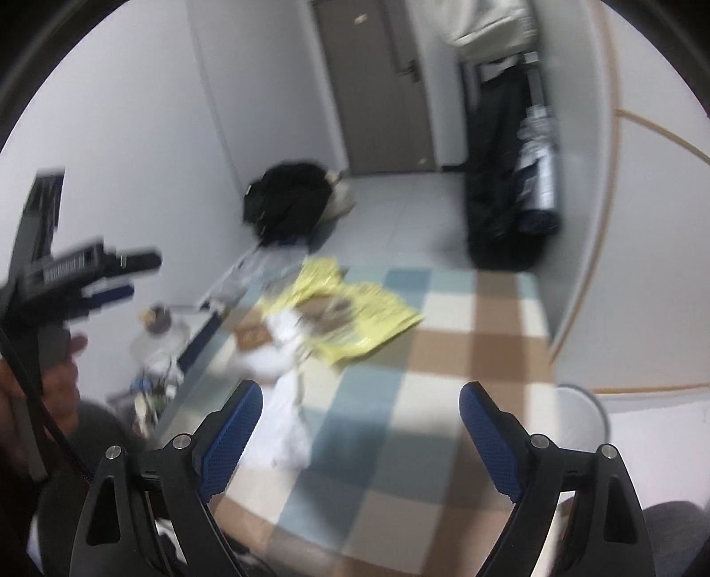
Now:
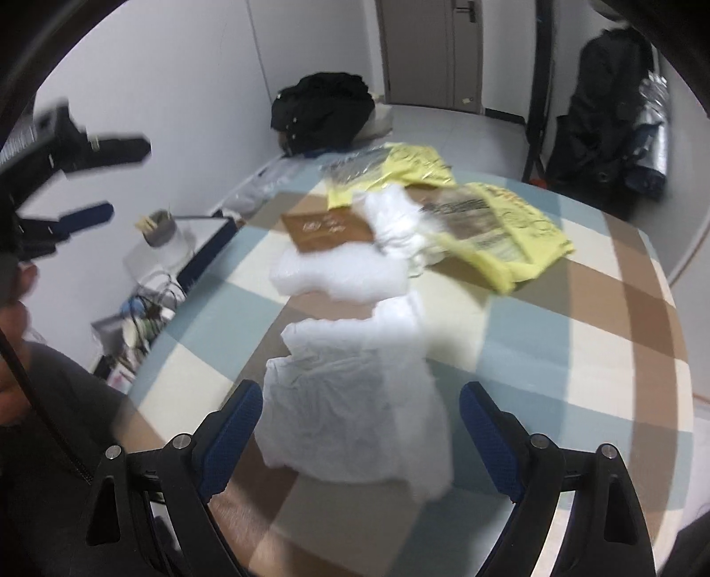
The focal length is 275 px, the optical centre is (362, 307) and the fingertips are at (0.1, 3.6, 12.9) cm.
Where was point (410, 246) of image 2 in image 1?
[294, 344]
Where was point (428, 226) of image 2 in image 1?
[303, 330]
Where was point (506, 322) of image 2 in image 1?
[353, 381]
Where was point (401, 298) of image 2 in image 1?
[289, 374]
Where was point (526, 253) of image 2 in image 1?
[365, 336]
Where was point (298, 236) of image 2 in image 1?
[239, 345]
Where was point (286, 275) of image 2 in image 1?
[233, 368]
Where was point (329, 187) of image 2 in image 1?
[264, 302]
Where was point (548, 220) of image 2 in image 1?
[399, 303]
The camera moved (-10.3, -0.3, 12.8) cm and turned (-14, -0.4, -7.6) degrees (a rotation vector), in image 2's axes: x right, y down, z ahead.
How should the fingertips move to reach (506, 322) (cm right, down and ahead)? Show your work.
Same point in image 1: (353, 381)
Lens distortion: too large to triangulate
Depth: about 15.4 cm
Right of the camera: about 9.0 cm
Down from the camera: about 0.9 cm
Offset = (right, down, depth) - fingertips = (9.0, 0.9, 15.4) - (0.1, 3.6, 12.9) = (8.9, -2.7, 2.5) cm
Between the fingers? no
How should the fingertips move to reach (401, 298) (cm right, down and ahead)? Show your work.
Same point in image 1: (289, 374)
Lens distortion: small
Corrected for the turn = (289, 374) rotated by (14, 0.4, 7.6) degrees = (289, 296)
Parallax in x = 289 - 401 = -112 px
Pixels from centre = 289 - 362 = -73 px
Depth = (focal length * move right - pixels from centre * move ahead) / parallax = (275 * (-10.3) - (-73) * 12.8) / (-112) = (-2832.5 - (-934.4)) / (-112) = -1898.1 / (-112) = 16.9 cm
Right of the camera = (x - centre x) * depth / focal length = (401 - 362) * 16.9 / 275 = 2.4 cm
Down from the camera = (y - centre y) * depth / focal length = (298 - 307) * 16.9 / 275 = -0.6 cm
Offset = (right, down, depth) - fingertips = (2.4, -0.6, 16.9) - (0.1, 3.6, 12.9) = (2.3, -4.2, 4.0) cm
Between the fingers? no
